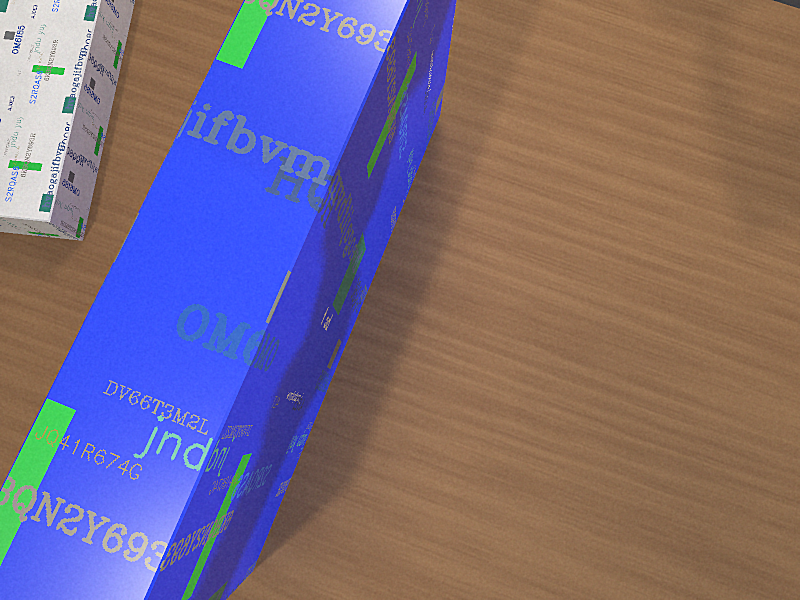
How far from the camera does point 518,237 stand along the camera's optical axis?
39.3 cm

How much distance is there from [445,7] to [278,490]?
258 mm

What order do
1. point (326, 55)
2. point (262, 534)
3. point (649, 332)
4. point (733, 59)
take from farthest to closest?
point (733, 59) > point (649, 332) > point (262, 534) > point (326, 55)

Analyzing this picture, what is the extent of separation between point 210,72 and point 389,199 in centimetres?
14.3

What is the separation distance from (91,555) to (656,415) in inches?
12.45

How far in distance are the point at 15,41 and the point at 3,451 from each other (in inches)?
9.87

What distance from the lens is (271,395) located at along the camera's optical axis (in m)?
0.22

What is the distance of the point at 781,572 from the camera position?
0.35m

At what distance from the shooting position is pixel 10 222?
36.4 cm

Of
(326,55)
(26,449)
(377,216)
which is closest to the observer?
(26,449)

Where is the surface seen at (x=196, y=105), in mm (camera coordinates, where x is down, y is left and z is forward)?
(-62, 65, 195)

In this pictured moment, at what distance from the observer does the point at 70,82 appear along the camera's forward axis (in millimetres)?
369

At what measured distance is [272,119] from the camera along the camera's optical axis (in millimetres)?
194

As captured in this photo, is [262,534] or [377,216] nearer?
[377,216]

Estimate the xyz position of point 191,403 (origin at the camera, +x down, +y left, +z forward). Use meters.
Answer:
(0.030, 0.061, 0.177)

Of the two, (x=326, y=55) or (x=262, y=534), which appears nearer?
(x=326, y=55)

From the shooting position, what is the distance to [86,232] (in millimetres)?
392

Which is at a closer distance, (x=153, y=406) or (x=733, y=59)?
(x=153, y=406)

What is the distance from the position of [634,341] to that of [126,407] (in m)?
0.30

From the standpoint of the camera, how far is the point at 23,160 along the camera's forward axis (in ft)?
1.18

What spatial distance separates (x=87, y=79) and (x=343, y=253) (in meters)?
0.24

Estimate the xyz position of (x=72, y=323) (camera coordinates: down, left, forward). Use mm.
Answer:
(15, 205, 381)

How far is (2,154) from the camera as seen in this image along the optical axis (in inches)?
14.18
